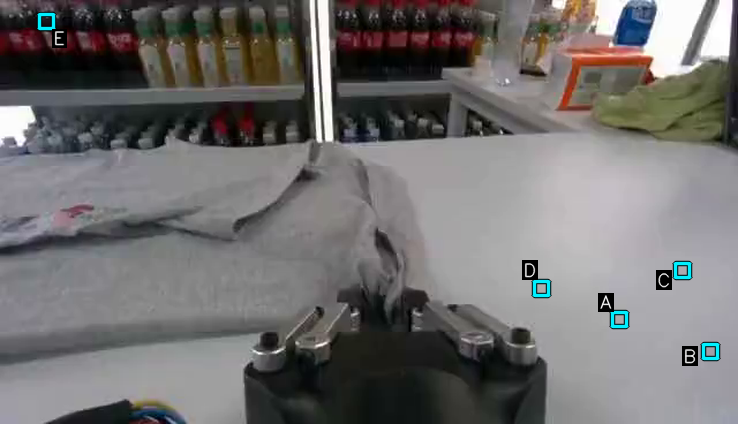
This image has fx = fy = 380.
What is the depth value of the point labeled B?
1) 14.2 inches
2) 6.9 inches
2)
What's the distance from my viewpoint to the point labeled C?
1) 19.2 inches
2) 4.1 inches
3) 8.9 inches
3)
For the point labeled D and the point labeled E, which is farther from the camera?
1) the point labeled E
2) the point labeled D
1)
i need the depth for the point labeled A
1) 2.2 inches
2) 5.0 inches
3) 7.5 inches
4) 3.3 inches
3)
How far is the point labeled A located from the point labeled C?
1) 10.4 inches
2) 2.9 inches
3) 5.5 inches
2)
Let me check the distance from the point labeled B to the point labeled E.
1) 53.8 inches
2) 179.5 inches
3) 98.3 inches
1)
